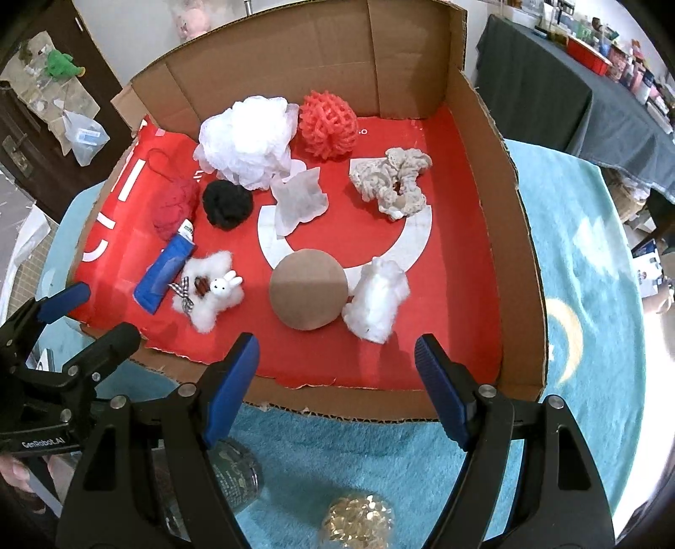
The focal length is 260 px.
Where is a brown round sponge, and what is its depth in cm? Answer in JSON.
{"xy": [308, 283], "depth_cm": 16.8}
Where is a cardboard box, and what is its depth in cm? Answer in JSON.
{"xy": [392, 58], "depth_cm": 17.3}
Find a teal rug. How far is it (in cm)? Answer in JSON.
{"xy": [315, 460], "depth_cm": 13.3}
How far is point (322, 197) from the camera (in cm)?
19.3
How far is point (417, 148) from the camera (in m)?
0.218
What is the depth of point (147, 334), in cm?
16.5
